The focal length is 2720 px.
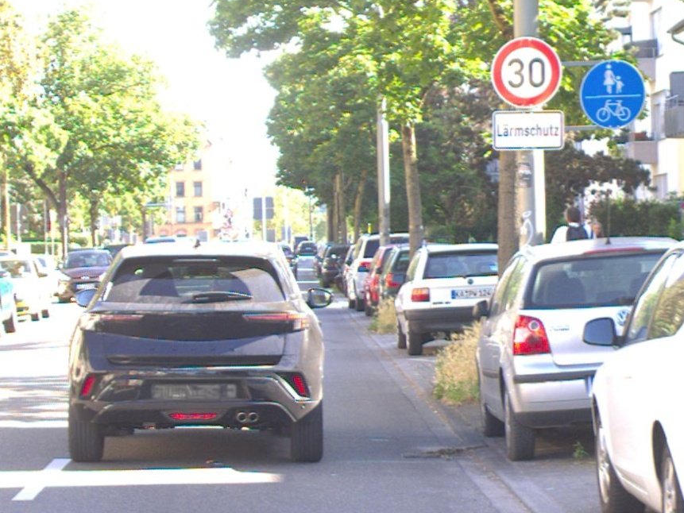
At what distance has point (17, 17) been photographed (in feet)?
197

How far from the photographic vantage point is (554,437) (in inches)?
722

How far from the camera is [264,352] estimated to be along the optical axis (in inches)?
708

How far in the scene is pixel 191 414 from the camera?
17999 mm

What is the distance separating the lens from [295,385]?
59.0ft

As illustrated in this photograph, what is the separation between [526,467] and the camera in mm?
18037

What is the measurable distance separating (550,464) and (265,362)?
2.02m

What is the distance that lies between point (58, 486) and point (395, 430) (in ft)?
16.9

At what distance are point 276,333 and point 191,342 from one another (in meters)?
0.56

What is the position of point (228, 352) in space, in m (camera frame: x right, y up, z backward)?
(-0.75, -0.63, -17.87)

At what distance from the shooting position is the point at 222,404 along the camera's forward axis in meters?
17.9

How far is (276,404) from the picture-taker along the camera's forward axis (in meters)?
17.9

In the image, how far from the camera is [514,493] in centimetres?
1640

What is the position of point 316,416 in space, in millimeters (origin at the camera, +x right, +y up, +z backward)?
(-167, -1048, -17964)

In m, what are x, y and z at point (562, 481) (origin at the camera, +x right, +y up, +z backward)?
(1.37, -1.39, -16.88)
